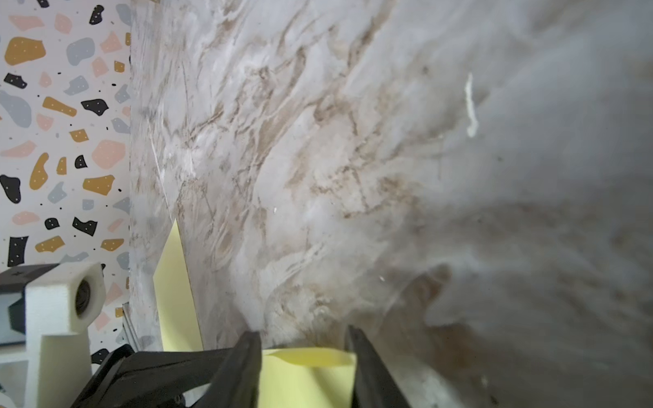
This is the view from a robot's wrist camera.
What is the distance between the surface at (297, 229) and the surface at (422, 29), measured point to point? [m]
0.100
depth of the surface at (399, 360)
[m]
0.109
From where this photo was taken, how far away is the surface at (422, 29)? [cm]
9.6
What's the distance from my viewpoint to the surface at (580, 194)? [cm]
7.2
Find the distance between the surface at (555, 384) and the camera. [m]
0.078
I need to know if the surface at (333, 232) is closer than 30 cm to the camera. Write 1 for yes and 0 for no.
1
